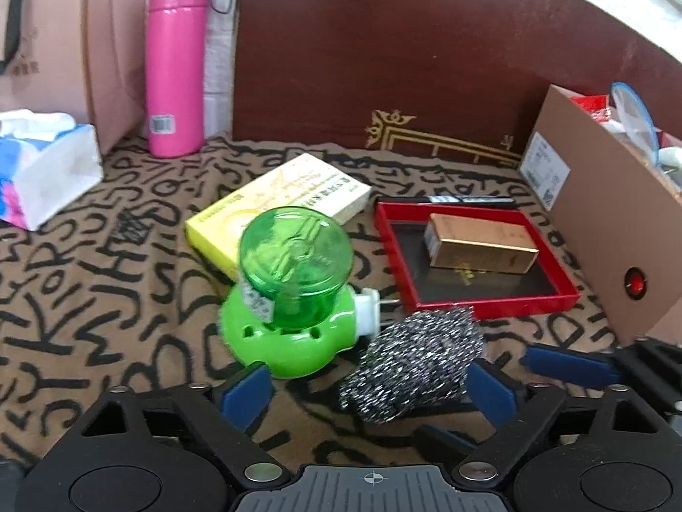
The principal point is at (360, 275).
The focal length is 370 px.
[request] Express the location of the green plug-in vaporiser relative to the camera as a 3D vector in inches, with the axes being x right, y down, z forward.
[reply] [-1.2, 0.6, 5.8]
